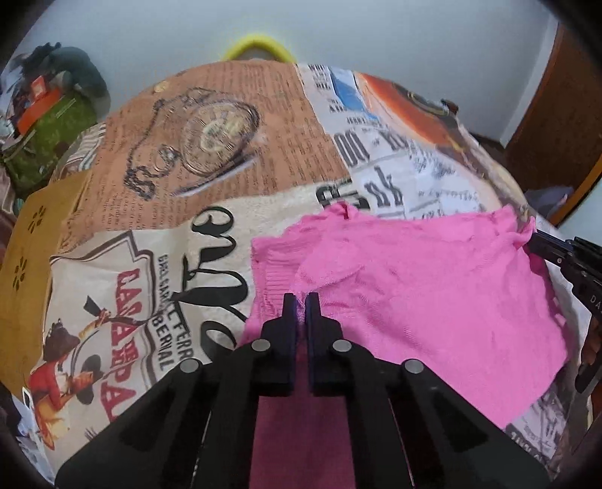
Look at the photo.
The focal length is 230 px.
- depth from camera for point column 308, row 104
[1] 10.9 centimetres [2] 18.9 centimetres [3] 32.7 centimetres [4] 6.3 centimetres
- [3]
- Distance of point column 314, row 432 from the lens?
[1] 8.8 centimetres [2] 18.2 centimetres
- [1]
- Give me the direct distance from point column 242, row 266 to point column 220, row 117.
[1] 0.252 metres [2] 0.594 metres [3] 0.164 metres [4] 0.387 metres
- [1]
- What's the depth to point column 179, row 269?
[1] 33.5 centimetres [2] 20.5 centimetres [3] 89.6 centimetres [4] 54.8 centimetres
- [2]
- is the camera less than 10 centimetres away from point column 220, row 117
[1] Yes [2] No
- [2]
